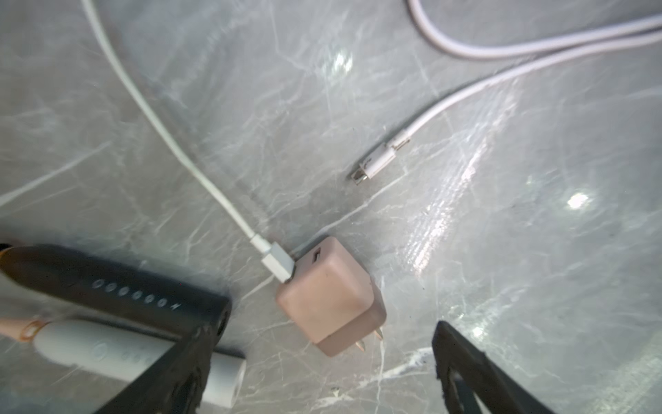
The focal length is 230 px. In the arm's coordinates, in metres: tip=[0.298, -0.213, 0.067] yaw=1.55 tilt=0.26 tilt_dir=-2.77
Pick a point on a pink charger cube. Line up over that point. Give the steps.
Pink charger cube: at (329, 297)
Going straight down, the gripper lands at: (328, 302)
Offset right in the picture ≈ 0.000 m
Offset up in the picture ≈ 0.002 m
Picture right, in the arm's axes = (cos(yaw), sin(yaw)) = (cos(1.55), sin(1.55)) = (0.021, 1.000)
Picture up, in the arm's axes = (-sin(yaw), cos(yaw)) = (-1.000, 0.021)
Move = offset right · picture right + offset up · picture up = 0.000 · (0.021, 1.000) + 0.002 · (-1.000, 0.021) = (-0.002, 0.000) m
Goal = tip + move = (0.298, -0.213) + (-0.002, 0.000) = (0.296, -0.213) m
Length of the move = √((-0.002)² + 0.000²) = 0.002 m
Already lined up (within 0.02 m)? 0.002 < 0.02, so yes
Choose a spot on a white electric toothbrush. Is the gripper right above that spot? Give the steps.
White electric toothbrush: at (125, 353)
Going straight down, the gripper lands at: (328, 302)
Offset right in the picture ≈ -0.130 m
Offset up in the picture ≈ -0.049 m
Picture right, in the arm's axes = (cos(yaw), sin(yaw)) = (cos(1.55), sin(1.55)) = (0.021, 1.000)
Picture up, in the arm's axes = (-sin(yaw), cos(yaw)) = (-1.000, 0.021)
Move = offset right · picture right + offset up · picture up = -0.130 · (0.021, 1.000) + (-0.049) · (-1.000, 0.021) = (0.046, -0.131) m
Goal = tip + move = (0.298, -0.213) + (0.046, -0.131) = (0.344, -0.344) m
Length of the move = √(0.046² + (-0.131)²) = 0.139 m
Lined up (within 0.02 m)? 0.139 ≥ 0.02, so no
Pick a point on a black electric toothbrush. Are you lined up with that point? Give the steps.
Black electric toothbrush: at (118, 286)
Going straight down, the gripper lands at: (328, 302)
Offset right in the picture ≈ -0.126 m
Offset up in the picture ≈ -0.006 m (measured parallel to the ground, though from here the point appears above the landing spot)
Picture right, in the arm's axes = (cos(yaw), sin(yaw)) = (cos(1.55), sin(1.55)) = (0.021, 1.000)
Picture up, in the arm's axes = (-sin(yaw), cos(yaw)) = (-1.000, 0.021)
Move = offset right · picture right + offset up · picture up = -0.126 · (0.021, 1.000) + (-0.006) · (-1.000, 0.021) = (0.003, -0.126) m
Goal = tip + move = (0.298, -0.213) + (0.003, -0.126) = (0.301, -0.339) m
Length of the move = √(0.003² + (-0.126)²) = 0.126 m
Lined up (within 0.02 m)? 0.126 ≥ 0.02, so no
